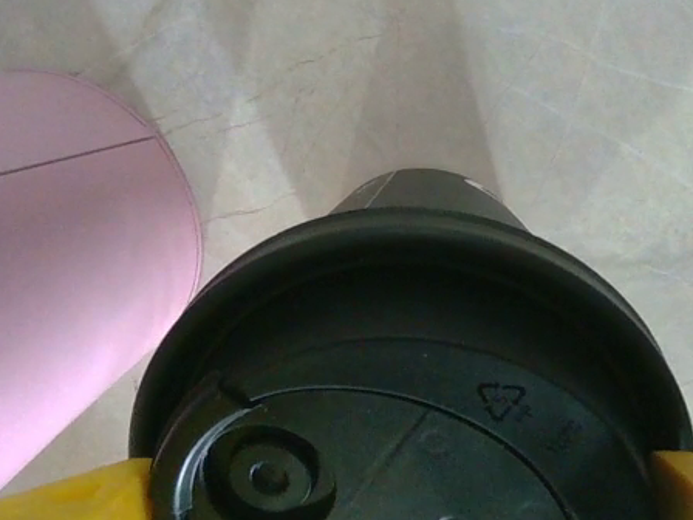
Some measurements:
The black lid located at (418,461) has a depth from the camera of 3 in.
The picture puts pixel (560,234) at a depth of 7 in.
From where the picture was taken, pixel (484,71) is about 7 in away.
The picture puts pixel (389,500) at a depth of 3 in.
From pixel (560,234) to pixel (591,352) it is 4 in.
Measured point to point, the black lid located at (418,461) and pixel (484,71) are 5 in apart.
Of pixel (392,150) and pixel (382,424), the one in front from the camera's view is pixel (382,424).
